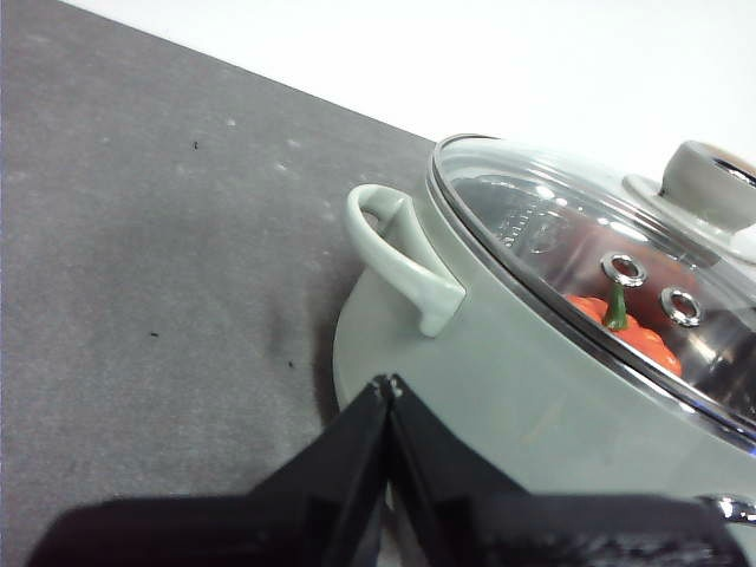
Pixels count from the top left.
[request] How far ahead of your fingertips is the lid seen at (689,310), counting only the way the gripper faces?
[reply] About 0.158 m.
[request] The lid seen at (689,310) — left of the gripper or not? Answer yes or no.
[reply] No.
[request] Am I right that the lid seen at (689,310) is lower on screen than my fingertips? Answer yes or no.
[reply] No.
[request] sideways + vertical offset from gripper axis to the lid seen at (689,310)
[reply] Right 0.166 m, down 0.045 m.
